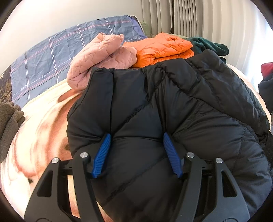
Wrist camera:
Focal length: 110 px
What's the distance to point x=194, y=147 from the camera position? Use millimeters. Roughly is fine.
92 millimeters
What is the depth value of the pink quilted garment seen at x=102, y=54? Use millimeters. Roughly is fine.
254 millimeters
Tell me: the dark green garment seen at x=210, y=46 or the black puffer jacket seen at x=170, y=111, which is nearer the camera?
The black puffer jacket
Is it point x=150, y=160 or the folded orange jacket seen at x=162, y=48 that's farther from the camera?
The folded orange jacket seen at x=162, y=48
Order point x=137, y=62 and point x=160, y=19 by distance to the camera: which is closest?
Point x=137, y=62
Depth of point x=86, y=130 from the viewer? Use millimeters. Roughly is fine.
107 millimeters
